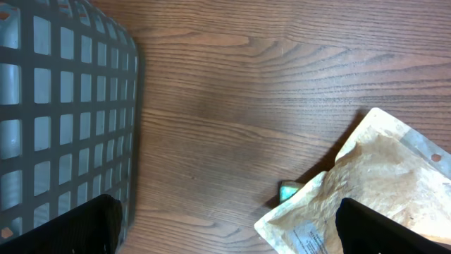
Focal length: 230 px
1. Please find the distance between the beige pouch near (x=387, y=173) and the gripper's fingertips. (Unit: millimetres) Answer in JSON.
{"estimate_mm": 220}
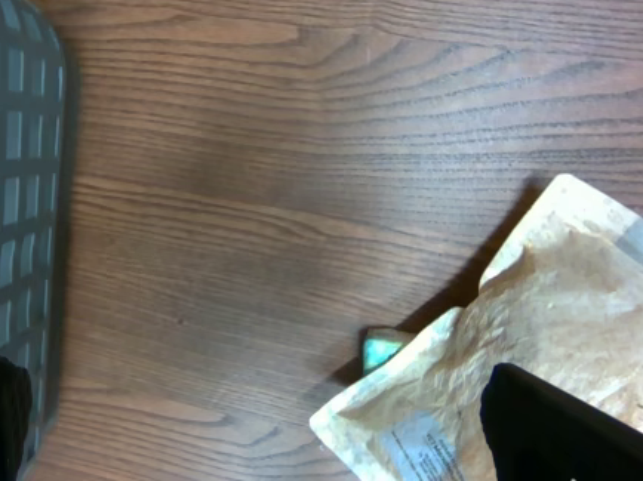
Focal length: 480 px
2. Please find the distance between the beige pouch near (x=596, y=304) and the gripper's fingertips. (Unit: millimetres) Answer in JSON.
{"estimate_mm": 223}
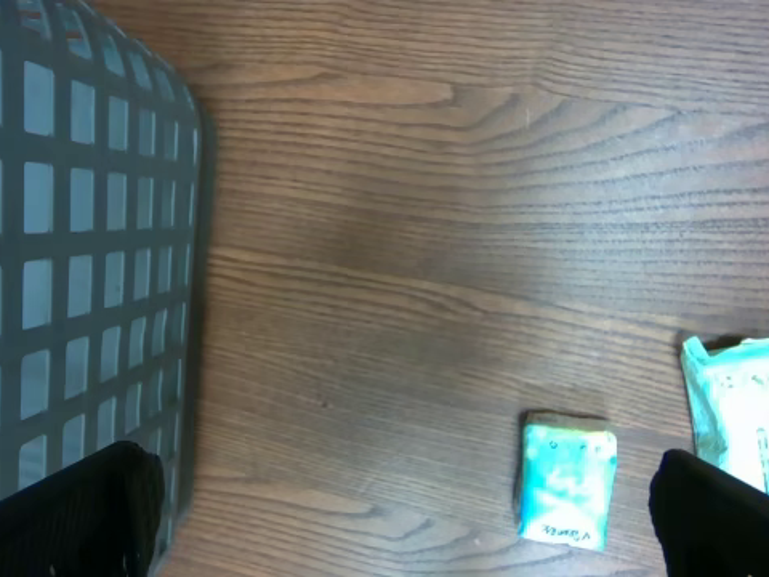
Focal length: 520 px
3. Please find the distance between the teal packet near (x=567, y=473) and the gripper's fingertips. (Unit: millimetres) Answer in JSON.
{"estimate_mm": 245}
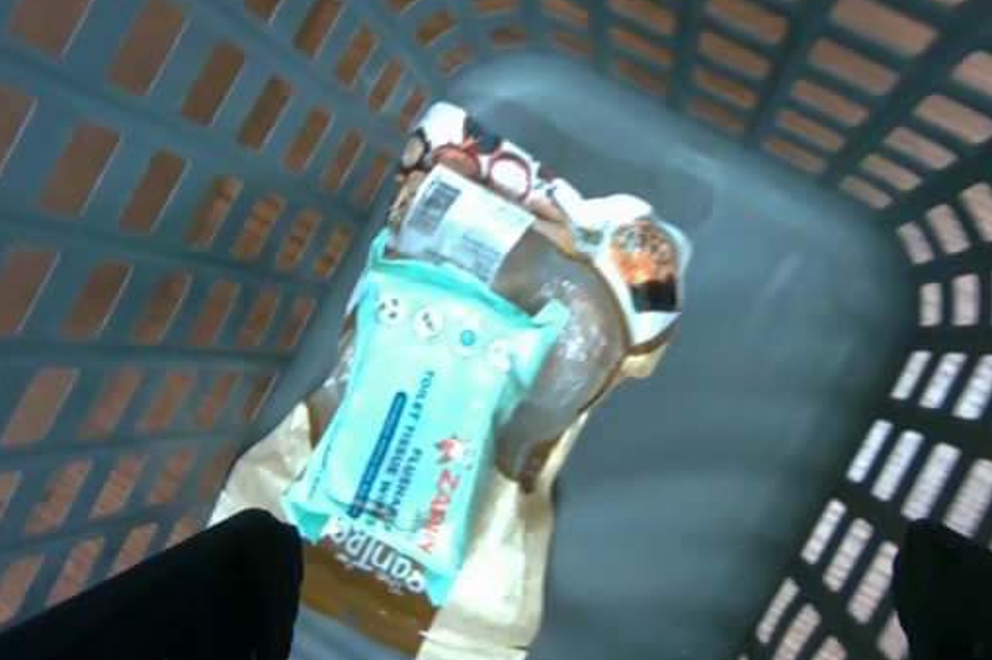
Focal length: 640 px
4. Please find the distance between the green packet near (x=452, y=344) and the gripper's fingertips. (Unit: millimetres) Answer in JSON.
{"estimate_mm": 144}
